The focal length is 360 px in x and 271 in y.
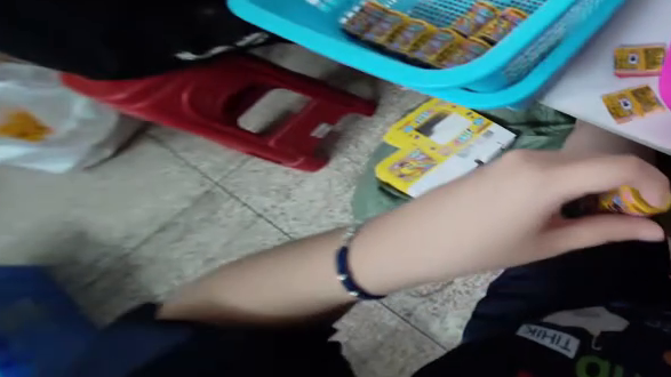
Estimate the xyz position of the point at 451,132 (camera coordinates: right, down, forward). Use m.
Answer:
(0.204, -0.154, 0.882)

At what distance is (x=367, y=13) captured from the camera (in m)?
0.367

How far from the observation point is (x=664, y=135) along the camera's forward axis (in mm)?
241

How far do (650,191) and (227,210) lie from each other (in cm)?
171.1

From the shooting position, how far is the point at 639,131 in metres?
0.256

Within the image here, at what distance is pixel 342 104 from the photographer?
1489 millimetres

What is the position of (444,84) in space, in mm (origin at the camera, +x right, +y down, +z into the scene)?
(46, -75, 217)

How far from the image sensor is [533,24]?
19.1cm

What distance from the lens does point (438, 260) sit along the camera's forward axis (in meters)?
0.181

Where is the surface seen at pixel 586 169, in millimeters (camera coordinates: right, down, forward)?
(88, -4, 135)

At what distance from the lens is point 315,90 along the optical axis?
1.415 metres

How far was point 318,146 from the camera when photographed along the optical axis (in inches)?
62.69

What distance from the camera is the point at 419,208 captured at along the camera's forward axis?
0.194 m
